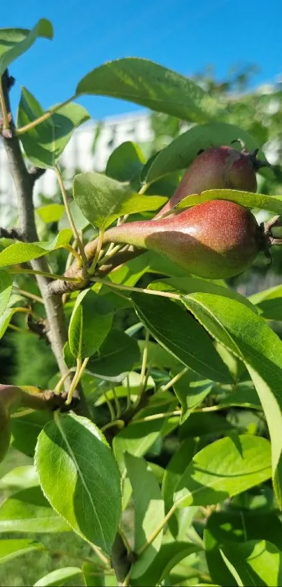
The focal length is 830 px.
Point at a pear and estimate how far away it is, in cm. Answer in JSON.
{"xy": [199, 238], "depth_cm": 34.0}
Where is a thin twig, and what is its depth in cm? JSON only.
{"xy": [70, 214], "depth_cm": 38.8}
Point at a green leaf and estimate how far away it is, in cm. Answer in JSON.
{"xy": [150, 88], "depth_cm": 39.7}
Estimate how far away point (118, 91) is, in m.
0.402
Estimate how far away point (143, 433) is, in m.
0.487
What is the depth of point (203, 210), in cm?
34.2
